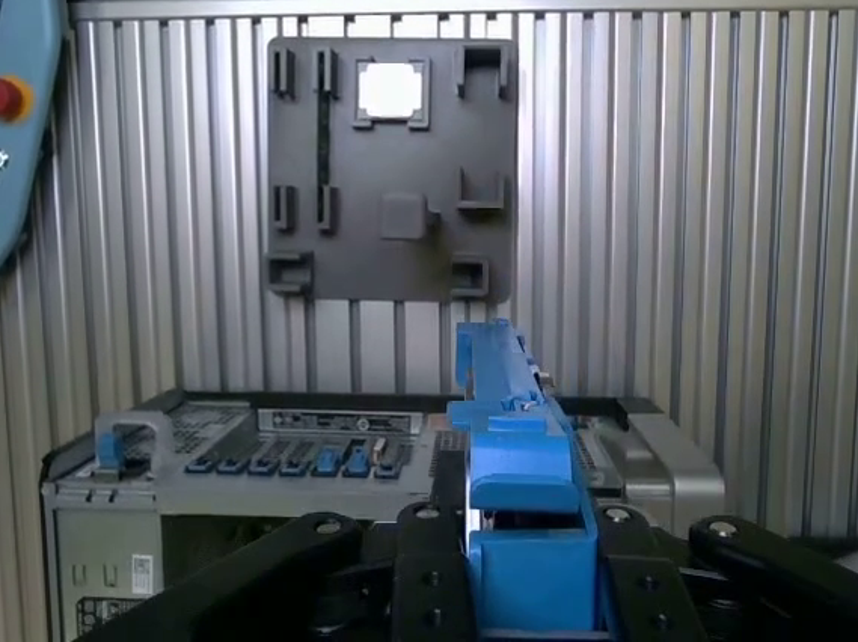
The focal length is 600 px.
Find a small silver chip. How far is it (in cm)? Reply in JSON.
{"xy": [392, 89], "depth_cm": 48.1}
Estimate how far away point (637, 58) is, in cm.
49.5
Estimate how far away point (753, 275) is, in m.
0.50
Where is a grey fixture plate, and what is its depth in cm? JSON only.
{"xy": [392, 234], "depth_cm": 36.4}
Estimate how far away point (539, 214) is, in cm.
50.3
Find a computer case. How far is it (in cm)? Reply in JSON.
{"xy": [273, 439], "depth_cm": 46.4}
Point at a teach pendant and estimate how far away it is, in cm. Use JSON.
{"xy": [9, 100], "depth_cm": 45.4}
